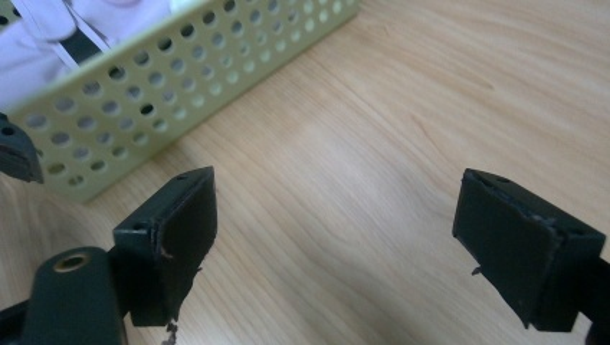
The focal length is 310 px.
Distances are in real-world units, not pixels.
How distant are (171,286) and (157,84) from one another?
0.152 meters

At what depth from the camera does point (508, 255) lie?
7.5cm

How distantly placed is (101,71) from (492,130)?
0.232 metres

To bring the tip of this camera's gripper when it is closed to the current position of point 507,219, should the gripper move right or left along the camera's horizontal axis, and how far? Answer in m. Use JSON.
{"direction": "right", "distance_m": 0.040}

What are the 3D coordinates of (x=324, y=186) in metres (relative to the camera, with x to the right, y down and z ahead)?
(0.013, 0.009, 0.198)

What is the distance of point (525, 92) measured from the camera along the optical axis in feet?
0.708

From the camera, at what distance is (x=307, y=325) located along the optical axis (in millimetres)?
160

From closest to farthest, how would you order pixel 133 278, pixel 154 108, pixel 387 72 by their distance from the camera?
pixel 133 278
pixel 154 108
pixel 387 72

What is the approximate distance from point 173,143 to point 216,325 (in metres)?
0.130

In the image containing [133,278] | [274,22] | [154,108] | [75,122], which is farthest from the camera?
[274,22]

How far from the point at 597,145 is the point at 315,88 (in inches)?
7.24

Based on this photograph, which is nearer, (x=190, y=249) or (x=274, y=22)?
(x=190, y=249)

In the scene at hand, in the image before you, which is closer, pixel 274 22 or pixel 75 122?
pixel 75 122

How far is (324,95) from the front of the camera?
234mm

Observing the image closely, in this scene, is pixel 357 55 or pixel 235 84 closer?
pixel 235 84

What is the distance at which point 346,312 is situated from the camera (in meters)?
0.161

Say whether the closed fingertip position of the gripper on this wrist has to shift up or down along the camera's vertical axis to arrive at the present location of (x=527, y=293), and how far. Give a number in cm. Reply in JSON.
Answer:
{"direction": "down", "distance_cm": 2.1}

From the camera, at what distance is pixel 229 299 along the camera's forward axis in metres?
0.170

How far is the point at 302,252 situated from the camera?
17.9cm

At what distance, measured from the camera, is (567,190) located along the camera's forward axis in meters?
0.179

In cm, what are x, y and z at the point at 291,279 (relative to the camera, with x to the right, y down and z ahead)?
(-0.7, 5.9, 17.2)

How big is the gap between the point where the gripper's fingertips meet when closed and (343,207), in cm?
8.0

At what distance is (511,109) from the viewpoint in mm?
210

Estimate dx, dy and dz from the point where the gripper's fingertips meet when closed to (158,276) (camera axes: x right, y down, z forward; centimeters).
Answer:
(-3.9, 1.5, -4.7)

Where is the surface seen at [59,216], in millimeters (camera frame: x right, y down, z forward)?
(-163, 30, 207)

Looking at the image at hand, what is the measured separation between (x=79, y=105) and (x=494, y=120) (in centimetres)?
24.8

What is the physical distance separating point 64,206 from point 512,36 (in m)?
0.353
